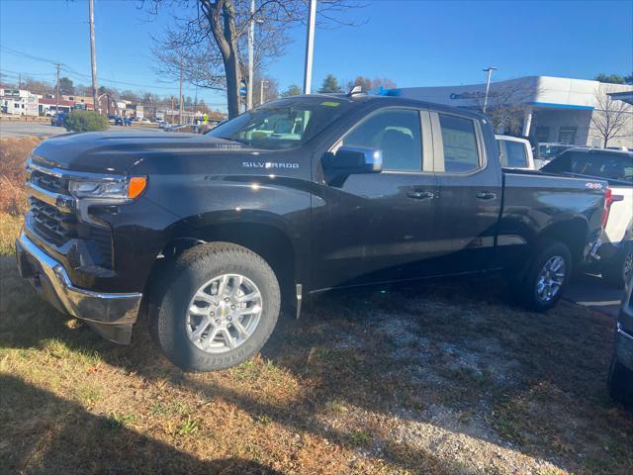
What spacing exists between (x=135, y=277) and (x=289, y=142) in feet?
5.02

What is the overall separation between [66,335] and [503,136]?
27.8 feet

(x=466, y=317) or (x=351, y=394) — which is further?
(x=466, y=317)

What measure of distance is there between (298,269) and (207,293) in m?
0.70

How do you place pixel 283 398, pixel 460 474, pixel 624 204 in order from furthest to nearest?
pixel 624 204 > pixel 283 398 > pixel 460 474

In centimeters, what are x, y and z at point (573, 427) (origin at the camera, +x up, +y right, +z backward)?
(-122, 164, -326)

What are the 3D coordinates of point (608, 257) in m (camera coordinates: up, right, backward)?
(-0.26, 3.74, -6.53)

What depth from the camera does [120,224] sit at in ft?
9.57

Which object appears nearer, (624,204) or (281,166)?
(281,166)

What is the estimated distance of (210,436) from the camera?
9.26 ft

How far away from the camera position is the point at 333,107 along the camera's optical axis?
409 cm

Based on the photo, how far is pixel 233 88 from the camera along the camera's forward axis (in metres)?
9.84

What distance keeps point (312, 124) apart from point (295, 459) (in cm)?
240

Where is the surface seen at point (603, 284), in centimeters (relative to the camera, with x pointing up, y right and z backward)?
(-67, 407, -723)

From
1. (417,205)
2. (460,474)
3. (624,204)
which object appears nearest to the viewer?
(460,474)

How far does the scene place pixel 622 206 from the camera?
6391mm

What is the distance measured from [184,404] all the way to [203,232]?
3.56ft

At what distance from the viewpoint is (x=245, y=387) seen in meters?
3.37

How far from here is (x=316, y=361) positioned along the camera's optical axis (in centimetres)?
378

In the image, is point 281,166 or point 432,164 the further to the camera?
point 432,164

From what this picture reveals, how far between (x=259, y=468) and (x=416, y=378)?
1494mm

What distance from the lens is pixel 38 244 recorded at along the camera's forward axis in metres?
3.40

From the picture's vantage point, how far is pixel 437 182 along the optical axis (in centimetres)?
430
